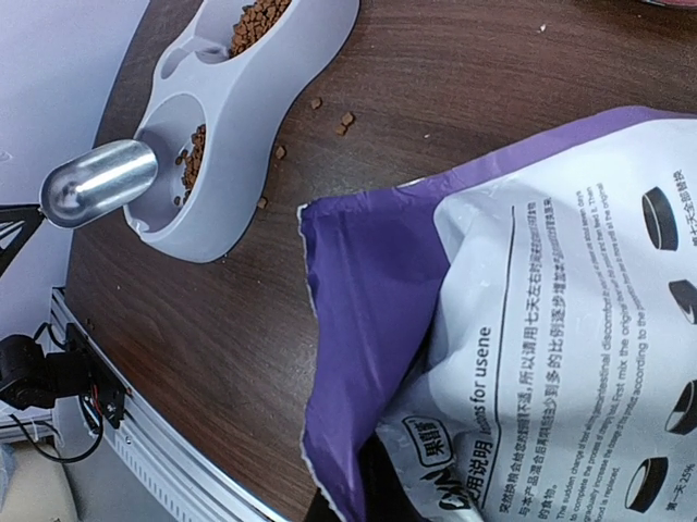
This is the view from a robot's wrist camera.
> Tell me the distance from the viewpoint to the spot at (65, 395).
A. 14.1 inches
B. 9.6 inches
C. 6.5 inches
A
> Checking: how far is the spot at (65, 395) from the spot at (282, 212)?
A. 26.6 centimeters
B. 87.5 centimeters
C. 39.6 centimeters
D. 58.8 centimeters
C
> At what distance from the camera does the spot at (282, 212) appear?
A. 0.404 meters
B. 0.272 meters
B
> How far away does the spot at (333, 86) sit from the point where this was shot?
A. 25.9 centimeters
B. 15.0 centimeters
A
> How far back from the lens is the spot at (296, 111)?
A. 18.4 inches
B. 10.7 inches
B
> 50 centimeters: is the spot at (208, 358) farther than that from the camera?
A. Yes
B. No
B
